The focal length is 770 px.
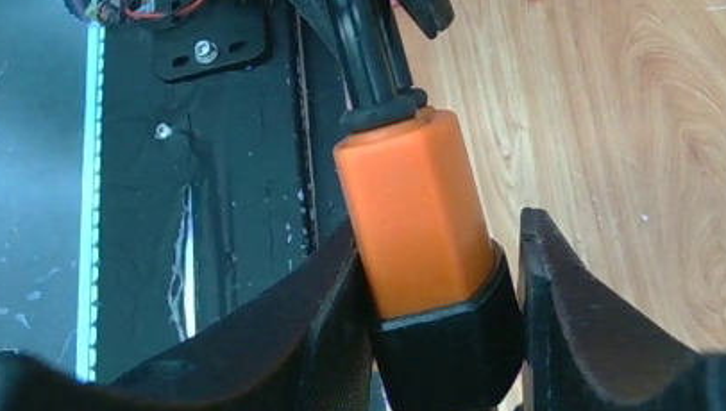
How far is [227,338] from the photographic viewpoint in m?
0.088

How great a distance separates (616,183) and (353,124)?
281 millimetres

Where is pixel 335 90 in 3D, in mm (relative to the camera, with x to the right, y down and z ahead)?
(-15, -65, 436)

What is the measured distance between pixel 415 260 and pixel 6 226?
16.30 inches

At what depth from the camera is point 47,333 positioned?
1.446ft

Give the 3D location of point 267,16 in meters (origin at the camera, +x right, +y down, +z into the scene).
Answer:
(-0.055, -0.111, 0.455)

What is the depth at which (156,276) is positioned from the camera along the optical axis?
16.89 inches

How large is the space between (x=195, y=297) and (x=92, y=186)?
9.7 cm

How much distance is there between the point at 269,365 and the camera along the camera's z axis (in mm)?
78

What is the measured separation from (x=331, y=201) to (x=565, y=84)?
5.42 inches

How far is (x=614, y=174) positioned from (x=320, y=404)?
1.019 ft

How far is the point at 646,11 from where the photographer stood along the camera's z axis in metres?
0.384

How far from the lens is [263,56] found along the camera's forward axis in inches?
17.58

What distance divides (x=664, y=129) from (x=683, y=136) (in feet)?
0.034

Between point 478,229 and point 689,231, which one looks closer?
point 478,229

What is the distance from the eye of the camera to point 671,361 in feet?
0.237

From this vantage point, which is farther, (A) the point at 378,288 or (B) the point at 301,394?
(A) the point at 378,288

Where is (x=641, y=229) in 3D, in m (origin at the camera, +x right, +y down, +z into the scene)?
(0.132, 0.012, 0.355)

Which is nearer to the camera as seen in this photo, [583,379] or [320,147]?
[583,379]

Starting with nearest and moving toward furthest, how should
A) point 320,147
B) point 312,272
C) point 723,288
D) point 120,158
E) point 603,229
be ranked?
point 312,272, point 723,288, point 603,229, point 320,147, point 120,158

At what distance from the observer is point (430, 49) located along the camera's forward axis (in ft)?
1.378

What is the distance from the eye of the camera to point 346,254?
116 mm

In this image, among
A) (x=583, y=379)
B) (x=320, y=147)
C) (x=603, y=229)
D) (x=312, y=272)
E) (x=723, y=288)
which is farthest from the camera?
(x=320, y=147)
